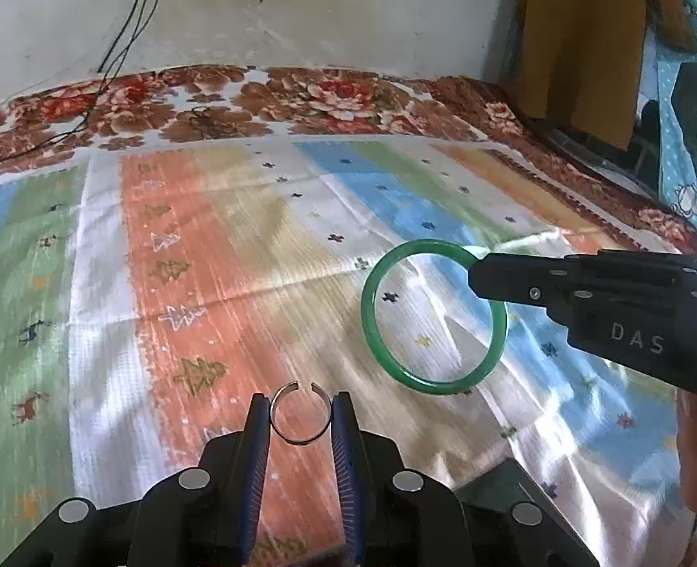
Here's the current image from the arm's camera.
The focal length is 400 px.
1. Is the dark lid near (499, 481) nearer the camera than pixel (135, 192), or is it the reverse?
dark lid near (499, 481)
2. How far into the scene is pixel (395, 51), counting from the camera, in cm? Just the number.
107.1
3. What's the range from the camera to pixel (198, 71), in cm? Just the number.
83.1
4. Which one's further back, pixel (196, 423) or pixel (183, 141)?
pixel (183, 141)
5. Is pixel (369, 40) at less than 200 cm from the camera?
yes
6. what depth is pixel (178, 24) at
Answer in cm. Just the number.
75.5
